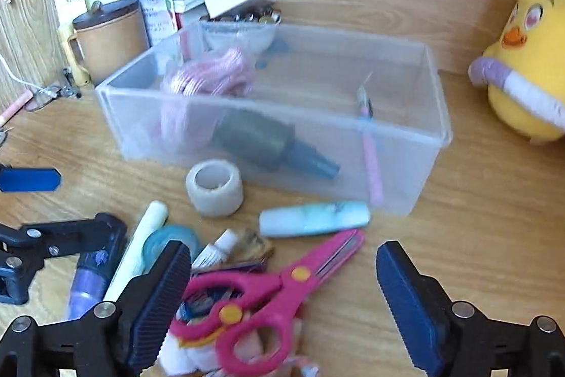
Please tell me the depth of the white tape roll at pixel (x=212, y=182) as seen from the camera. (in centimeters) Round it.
Estimated at 23 centimeters.
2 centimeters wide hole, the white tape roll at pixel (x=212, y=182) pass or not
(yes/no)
no
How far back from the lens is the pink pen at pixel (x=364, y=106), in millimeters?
296 millimeters.
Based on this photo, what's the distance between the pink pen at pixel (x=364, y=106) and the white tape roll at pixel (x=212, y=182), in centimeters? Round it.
Looks like 17 centimeters.
